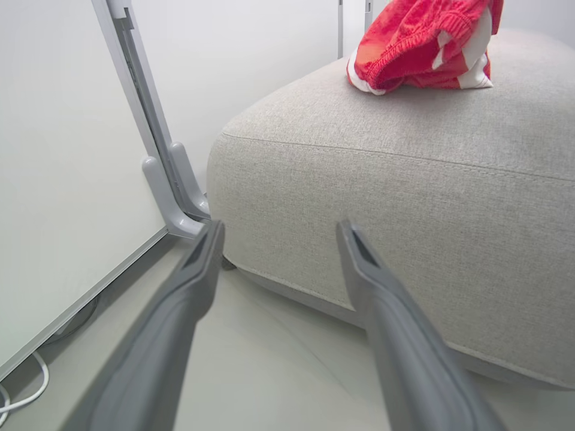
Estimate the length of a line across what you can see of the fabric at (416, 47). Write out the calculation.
Real size ≈ 14.0 cm
Endpoints: (357, 47), (486, 47)
Apparent size = 486 − 357 = 129 px
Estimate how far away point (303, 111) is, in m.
0.377
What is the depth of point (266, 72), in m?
0.938
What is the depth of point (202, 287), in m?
0.082
